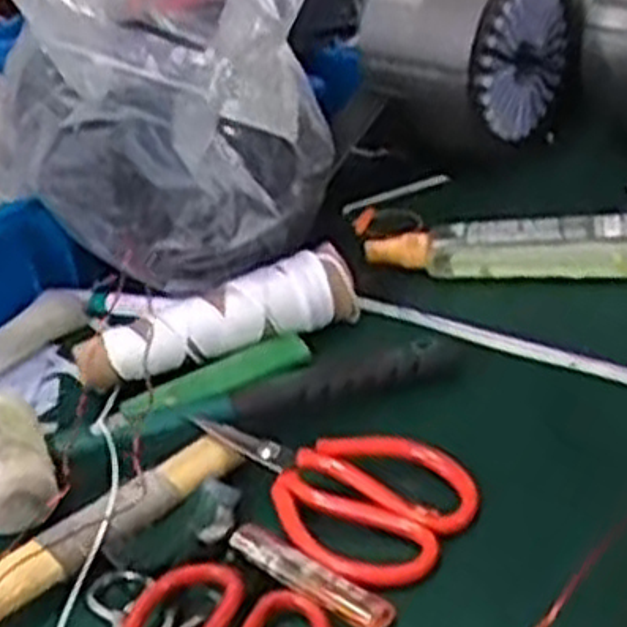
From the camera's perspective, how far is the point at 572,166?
86.6cm

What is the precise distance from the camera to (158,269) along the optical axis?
696mm

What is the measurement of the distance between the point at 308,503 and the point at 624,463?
166 millimetres

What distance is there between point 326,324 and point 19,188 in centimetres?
20.0

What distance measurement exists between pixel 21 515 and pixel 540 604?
0.862ft

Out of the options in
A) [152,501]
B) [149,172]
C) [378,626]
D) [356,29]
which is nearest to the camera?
[378,626]

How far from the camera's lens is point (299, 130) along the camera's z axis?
70.7 cm

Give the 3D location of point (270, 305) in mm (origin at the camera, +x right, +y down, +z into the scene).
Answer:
(-26, -4, 685)

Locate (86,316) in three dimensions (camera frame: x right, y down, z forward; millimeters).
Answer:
(-151, 3, 754)

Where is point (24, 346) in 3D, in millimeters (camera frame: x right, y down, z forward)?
(-184, 22, 721)

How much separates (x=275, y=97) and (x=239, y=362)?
0.16 meters

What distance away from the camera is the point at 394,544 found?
0.54 m

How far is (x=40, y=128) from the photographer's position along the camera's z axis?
0.63 metres

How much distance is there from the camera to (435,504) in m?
0.56

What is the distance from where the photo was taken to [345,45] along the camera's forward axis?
88.0 centimetres

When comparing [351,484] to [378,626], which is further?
[351,484]

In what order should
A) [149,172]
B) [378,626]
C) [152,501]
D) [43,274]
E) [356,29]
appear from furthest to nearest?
1. [356,29]
2. [43,274]
3. [149,172]
4. [152,501]
5. [378,626]

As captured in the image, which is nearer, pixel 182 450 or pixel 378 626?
pixel 378 626

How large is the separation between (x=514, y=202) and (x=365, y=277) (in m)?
0.22

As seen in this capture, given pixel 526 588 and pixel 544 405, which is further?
pixel 544 405

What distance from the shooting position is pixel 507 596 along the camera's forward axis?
51.5 cm

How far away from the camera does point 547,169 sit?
34.60 inches

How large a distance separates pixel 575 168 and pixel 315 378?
33.7cm
